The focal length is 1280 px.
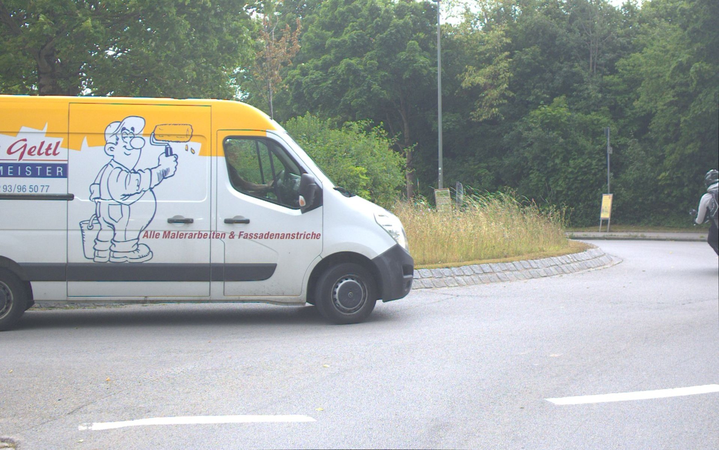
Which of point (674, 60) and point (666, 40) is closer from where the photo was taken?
point (674, 60)

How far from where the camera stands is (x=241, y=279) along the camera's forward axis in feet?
44.2

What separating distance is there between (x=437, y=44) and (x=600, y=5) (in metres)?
6.63

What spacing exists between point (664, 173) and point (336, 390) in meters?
34.1

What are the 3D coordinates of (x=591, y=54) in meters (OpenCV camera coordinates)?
(8.50, -5.96, 46.49)

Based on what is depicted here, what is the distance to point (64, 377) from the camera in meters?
10.3

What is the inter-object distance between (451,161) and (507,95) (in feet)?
24.1

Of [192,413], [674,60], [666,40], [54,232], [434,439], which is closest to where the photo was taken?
[434,439]

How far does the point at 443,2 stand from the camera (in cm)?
4826

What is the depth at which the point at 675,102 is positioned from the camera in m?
40.5

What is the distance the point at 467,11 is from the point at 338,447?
140 feet

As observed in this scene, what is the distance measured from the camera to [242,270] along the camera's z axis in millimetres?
13443

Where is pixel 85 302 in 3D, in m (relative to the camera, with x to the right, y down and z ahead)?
(-2.83, 0.84, 13.36)

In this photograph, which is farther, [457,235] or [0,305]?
[457,235]

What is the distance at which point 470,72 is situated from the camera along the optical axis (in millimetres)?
47244

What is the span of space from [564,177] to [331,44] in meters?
11.6

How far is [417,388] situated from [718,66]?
3026 cm

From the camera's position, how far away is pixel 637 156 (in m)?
43.6

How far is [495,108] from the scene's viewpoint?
46790mm

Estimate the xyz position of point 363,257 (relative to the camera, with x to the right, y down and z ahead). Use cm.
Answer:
(6, 39, 1364)

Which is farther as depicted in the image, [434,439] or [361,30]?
[361,30]

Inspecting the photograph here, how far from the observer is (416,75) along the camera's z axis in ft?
152

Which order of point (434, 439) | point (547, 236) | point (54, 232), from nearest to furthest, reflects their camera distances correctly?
point (434, 439), point (54, 232), point (547, 236)
